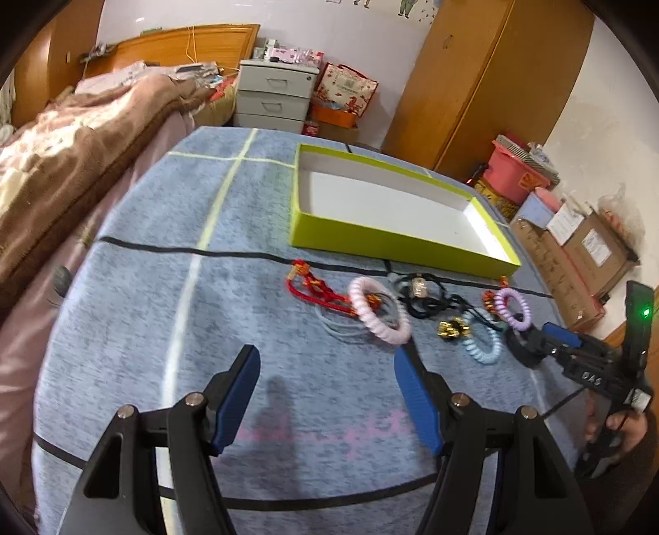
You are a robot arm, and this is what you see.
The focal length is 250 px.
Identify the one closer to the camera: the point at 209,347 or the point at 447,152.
point at 209,347
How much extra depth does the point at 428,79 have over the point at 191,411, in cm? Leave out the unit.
94.6
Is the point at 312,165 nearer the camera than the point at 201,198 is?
Nope.
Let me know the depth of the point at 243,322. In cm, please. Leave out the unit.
15.0
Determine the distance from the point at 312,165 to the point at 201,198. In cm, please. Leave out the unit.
14.4
